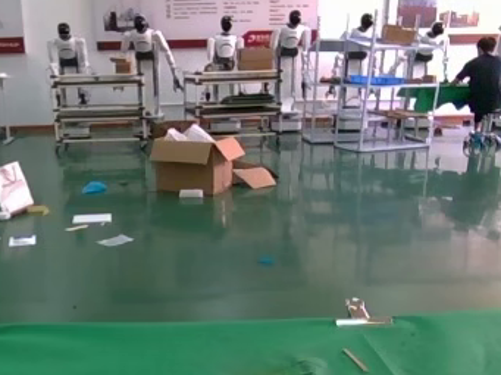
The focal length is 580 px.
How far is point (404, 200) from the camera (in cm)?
406.8
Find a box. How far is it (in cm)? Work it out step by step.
Position in the image: (184, 163)
Edge pixels: (155, 166), (231, 166)
Span in pixels = 231 - 155 = 76 px
Actual span ≈ 57.4 cm
Depth = focal length × actual span / span in pixels = 580 × 57.4 / 76 = 438.1 cm
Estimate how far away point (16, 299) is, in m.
2.709
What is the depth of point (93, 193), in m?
4.396
